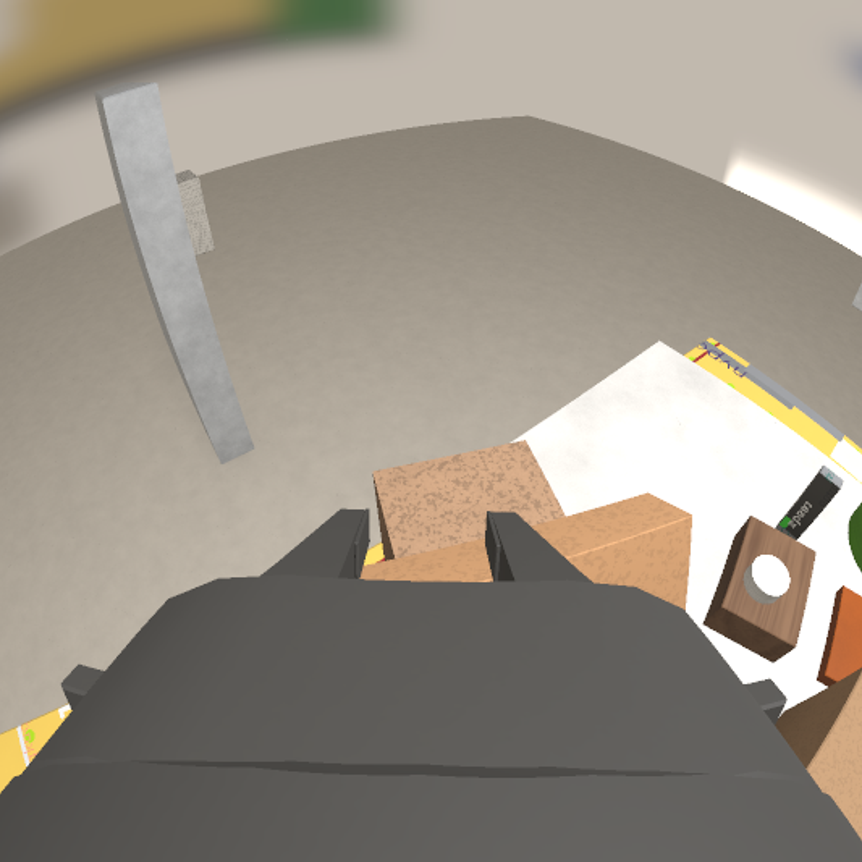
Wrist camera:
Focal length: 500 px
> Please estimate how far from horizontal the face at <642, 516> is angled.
Around 34 deg.
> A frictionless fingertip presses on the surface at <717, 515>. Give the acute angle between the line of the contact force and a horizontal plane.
Around 90 deg.
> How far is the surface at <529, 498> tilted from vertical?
Around 90 deg.
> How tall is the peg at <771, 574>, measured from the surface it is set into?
Around 0.9 cm.
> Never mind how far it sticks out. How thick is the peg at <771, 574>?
Around 2.4 cm.
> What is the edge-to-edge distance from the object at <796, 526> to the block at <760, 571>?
Around 1.5 cm.
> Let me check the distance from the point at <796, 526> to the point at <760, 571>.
Around 6.4 cm.
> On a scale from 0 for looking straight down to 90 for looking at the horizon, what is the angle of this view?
Around 44 deg.
